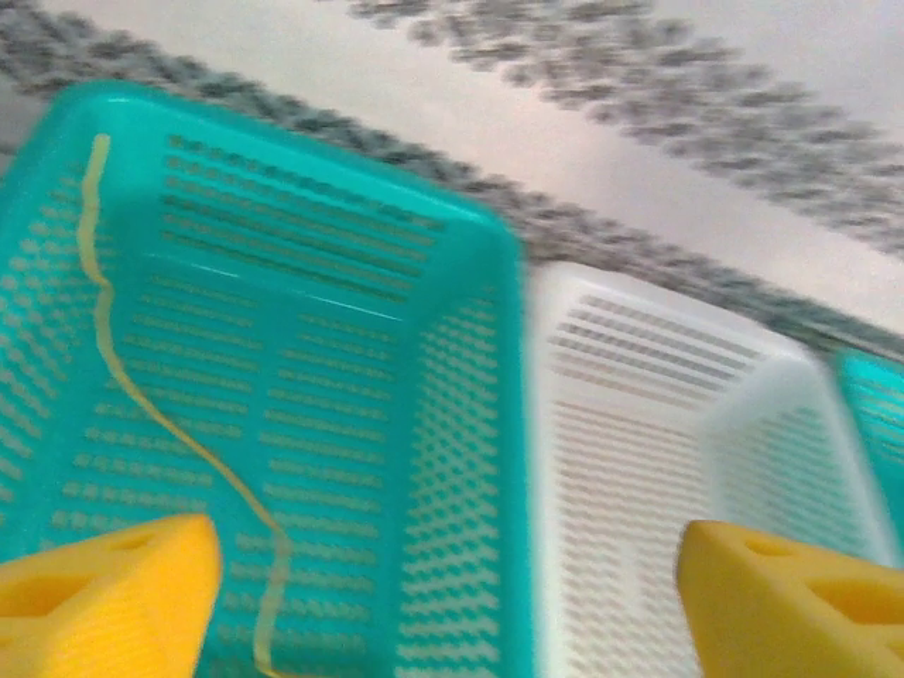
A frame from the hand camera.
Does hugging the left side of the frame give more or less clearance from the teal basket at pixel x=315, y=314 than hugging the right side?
less
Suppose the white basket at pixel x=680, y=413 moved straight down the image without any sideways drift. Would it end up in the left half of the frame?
no
